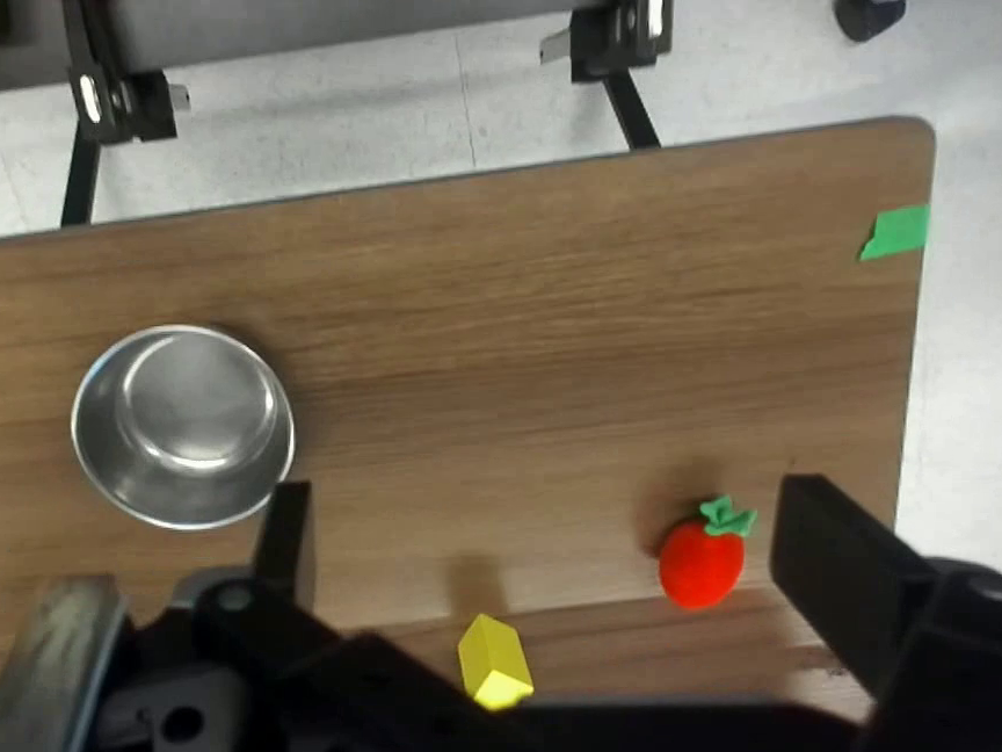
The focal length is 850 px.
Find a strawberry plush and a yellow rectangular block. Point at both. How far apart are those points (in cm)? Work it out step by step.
Strawberry plush: at (703, 569), depth ≈ 52.3 cm
Yellow rectangular block: at (494, 662), depth ≈ 52.0 cm
Gap across the image ≈ 14.0 cm
Depth gap = 52.3 - 52.0 = 0.3 cm
Distance = √(gap across the image² + depth gap²) = √(14.0² + 0.3²) = 14.0 cm
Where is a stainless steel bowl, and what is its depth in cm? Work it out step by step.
Position in the image: (183, 427)
Edges: (72, 428), (293, 428)
Apparent span = 293 - 72 = 221 px
Real span ≈ 12.3 cm
Depth = focal length · real span / apparent span = 850 · 12.3 / 221 = 47.3 cm
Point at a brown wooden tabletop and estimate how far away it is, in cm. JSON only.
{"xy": [465, 441], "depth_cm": 52.5}
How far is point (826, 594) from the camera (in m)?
0.144
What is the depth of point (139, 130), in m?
0.472
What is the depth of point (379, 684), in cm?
9.1
